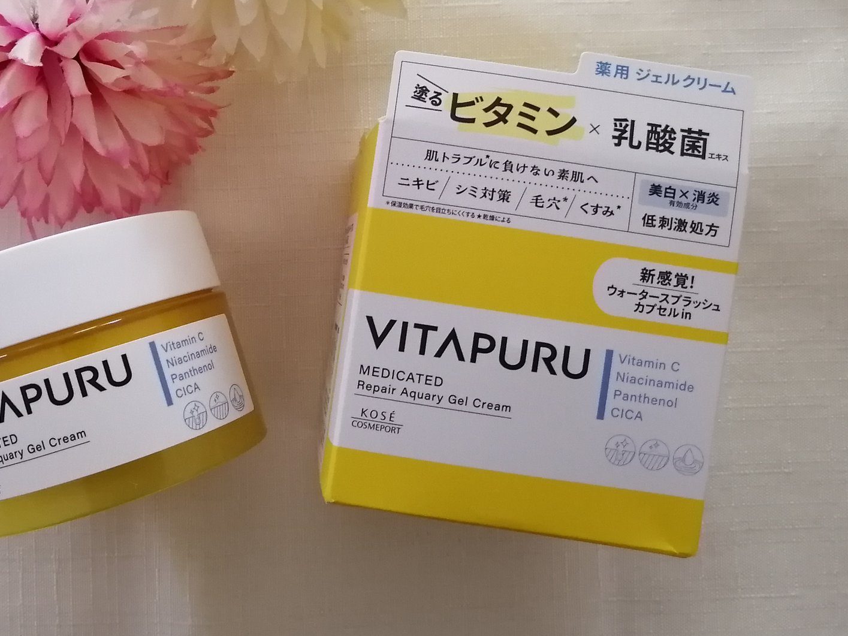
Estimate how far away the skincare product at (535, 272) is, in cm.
21.2
